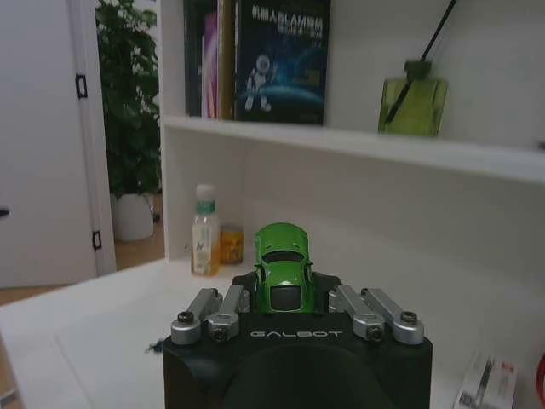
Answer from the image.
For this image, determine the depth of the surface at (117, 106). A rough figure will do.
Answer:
2.23 m
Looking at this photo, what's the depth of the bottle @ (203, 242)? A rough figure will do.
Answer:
0.73 m
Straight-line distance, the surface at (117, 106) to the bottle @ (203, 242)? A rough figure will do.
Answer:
1.90 m
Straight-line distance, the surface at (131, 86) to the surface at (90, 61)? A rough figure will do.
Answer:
0.64 m
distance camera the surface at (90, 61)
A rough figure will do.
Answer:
1.79 m
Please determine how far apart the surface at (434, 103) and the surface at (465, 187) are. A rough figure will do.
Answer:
0.14 m
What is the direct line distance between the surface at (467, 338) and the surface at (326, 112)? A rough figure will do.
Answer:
0.50 m
